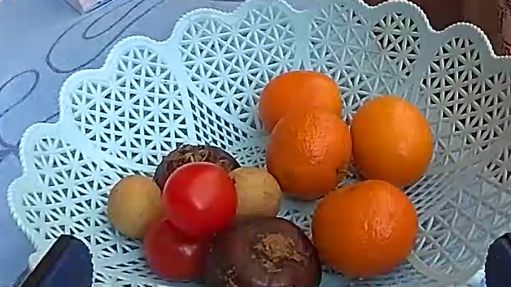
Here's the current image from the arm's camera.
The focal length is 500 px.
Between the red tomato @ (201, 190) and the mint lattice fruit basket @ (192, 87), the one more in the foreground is the red tomato.
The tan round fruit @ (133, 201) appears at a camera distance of 19.6cm.
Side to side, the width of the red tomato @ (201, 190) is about 2.6cm.
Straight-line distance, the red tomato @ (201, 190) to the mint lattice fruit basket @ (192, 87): 11.2cm.
